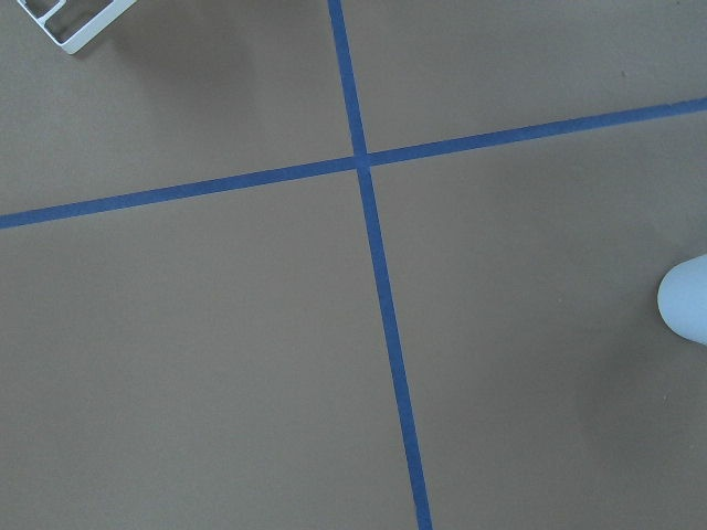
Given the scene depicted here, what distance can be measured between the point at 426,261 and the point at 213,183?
0.552 feet

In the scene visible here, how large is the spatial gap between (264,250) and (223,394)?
110 millimetres

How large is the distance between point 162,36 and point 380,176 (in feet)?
0.645

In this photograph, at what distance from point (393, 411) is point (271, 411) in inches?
3.51

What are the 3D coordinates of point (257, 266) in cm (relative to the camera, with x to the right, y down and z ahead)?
(-7.1, -0.1, 37.9)

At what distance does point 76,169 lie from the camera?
0.385 m

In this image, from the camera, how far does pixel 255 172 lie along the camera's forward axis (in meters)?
0.383

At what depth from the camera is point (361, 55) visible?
1.269 ft

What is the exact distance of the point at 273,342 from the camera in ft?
1.234

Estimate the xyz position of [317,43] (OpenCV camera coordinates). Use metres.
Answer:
(-0.028, -0.169, 0.388)

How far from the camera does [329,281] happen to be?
0.378m

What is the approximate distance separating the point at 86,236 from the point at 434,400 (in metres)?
0.284

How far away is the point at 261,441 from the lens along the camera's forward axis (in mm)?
373

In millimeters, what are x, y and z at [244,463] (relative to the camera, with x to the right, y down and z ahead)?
(-79, 141, 372)

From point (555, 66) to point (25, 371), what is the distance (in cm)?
45.3

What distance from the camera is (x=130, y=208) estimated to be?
0.382 meters

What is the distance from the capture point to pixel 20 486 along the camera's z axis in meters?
0.372

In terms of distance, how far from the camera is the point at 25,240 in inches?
15.03
